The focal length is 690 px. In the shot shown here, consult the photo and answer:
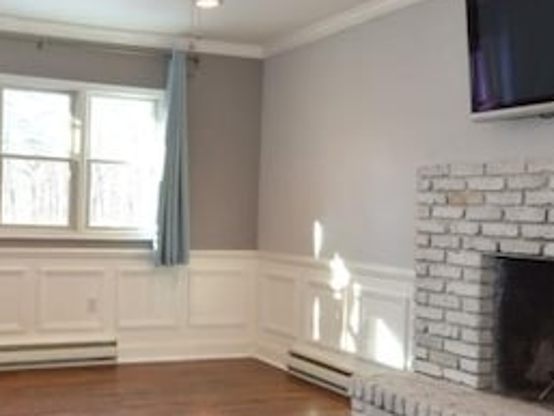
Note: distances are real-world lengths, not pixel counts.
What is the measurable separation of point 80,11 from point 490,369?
133 inches

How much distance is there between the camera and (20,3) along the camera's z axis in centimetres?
442

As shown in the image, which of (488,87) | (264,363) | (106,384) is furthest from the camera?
(264,363)

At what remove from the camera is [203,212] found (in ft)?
18.6

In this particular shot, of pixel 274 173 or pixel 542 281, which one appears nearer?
pixel 542 281

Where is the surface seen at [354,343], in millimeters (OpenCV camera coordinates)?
(487, 920, 4866)

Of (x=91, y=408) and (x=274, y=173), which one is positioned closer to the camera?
(x=91, y=408)

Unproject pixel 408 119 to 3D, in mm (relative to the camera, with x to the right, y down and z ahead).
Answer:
(761, -538, 4551)

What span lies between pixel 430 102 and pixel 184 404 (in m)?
2.35

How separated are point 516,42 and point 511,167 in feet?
1.99

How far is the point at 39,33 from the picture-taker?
4880mm

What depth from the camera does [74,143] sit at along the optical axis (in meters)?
5.13

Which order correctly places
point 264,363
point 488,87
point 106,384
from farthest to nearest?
1. point 264,363
2. point 106,384
3. point 488,87

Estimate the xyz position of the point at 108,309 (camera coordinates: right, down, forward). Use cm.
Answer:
(-130, 79, 520)

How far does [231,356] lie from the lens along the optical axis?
5.74 metres

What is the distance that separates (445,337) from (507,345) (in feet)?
1.00

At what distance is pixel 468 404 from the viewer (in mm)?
3613

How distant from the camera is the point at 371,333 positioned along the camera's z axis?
15.5 ft

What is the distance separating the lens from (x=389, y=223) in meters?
4.66

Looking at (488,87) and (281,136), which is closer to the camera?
(488,87)

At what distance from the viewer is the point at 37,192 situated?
16.4 feet

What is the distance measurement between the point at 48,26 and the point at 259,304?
2.80m

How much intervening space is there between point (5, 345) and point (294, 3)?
3.09 meters
